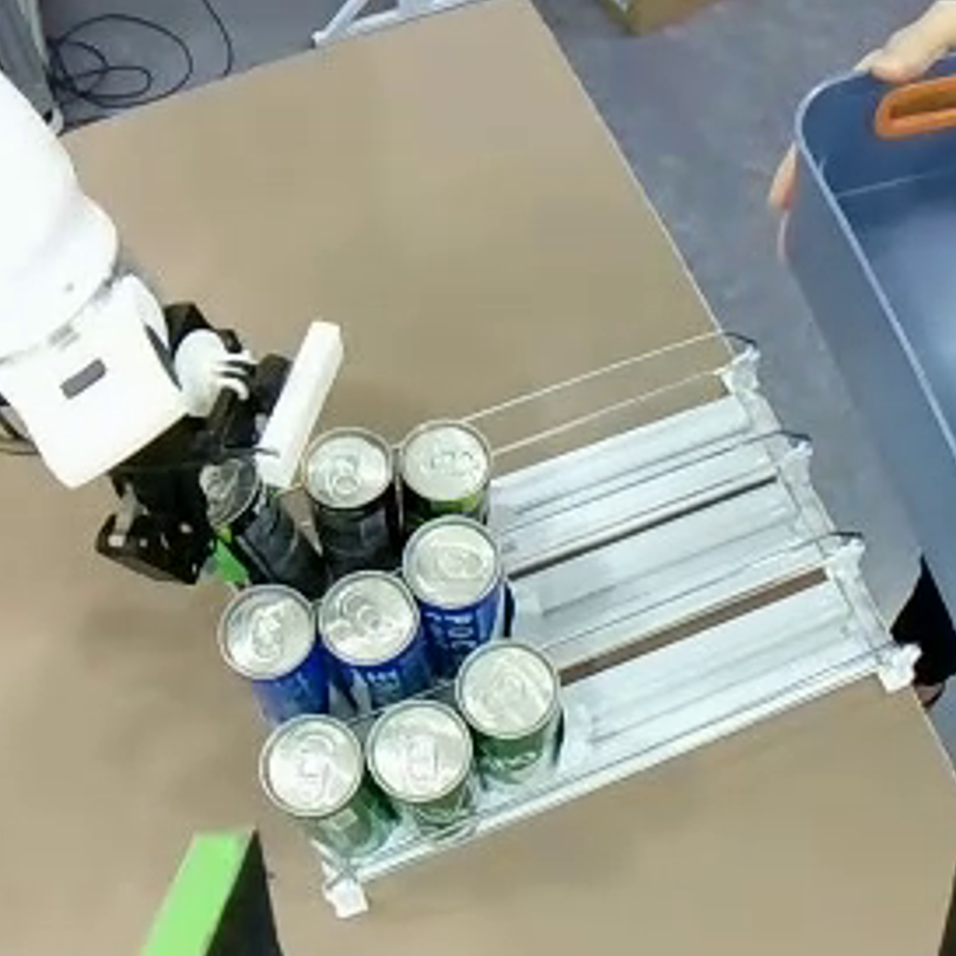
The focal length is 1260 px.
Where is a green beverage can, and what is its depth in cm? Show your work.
Position in the image: (506, 684)
Opposite edges: (467, 724), (560, 693)
Span in pixels = √((560 - 467)² + (724 - 693)²) = 98 px
Real span ≈ 4.8 cm
Distance = focal length · real span / span in pixels = 1260 · 4.8 / 98 = 61.7 cm
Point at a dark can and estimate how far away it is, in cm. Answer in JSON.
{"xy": [274, 649], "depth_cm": 62.5}
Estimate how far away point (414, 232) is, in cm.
91.0
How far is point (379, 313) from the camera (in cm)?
87.9
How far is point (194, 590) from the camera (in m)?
0.790
